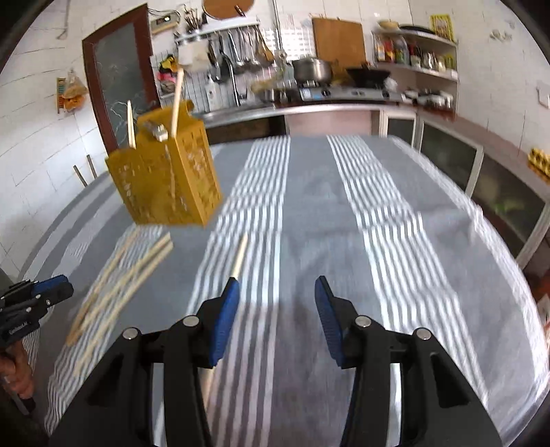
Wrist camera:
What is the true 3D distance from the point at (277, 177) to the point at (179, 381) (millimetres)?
337 mm.
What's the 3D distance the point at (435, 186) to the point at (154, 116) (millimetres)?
467 mm.
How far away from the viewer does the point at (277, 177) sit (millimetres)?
355 mm.
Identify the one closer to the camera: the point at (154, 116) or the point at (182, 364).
The point at (182, 364).
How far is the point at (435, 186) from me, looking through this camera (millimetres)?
277 mm.
